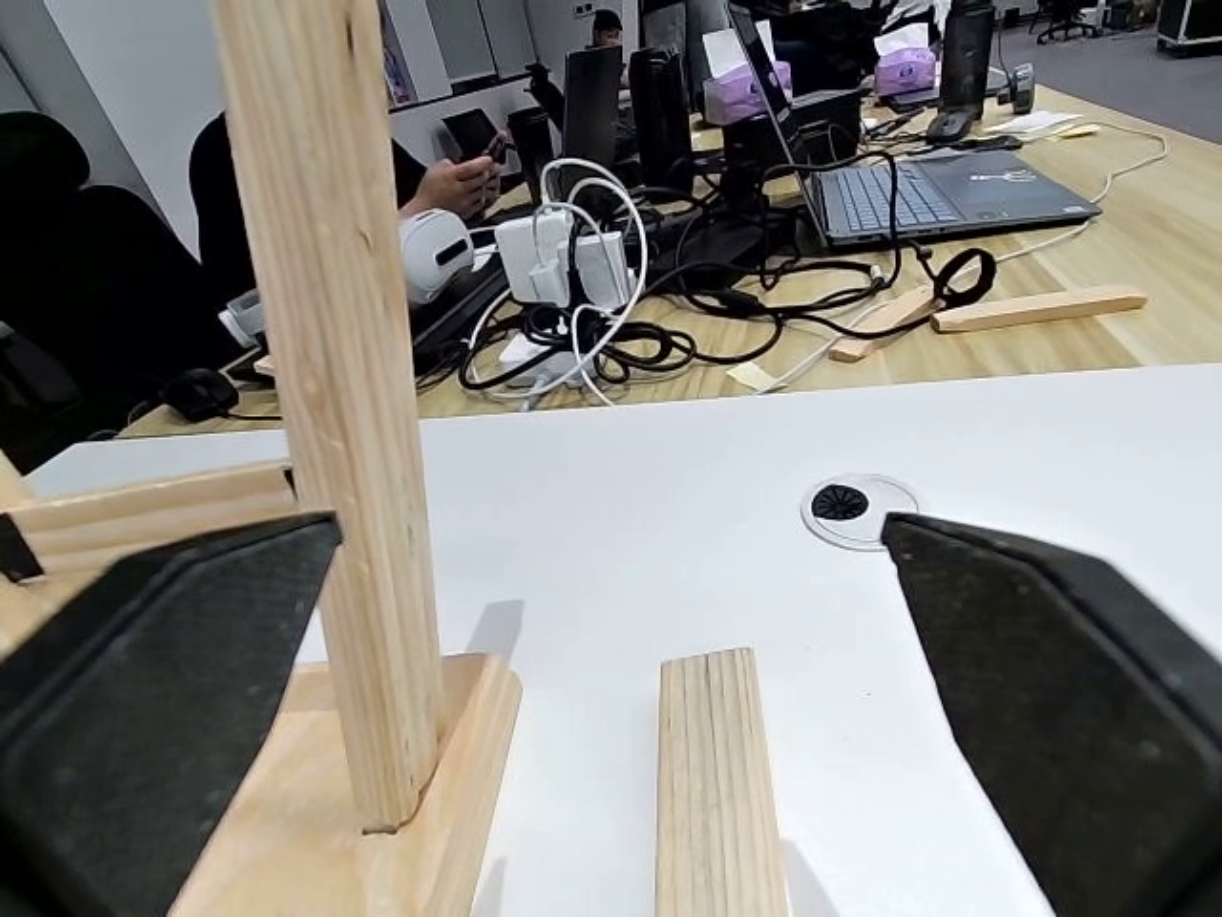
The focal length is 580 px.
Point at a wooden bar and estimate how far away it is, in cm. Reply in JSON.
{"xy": [718, 839], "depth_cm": 16.6}
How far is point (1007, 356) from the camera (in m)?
0.385
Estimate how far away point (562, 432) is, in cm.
41.1
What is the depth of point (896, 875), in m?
0.167
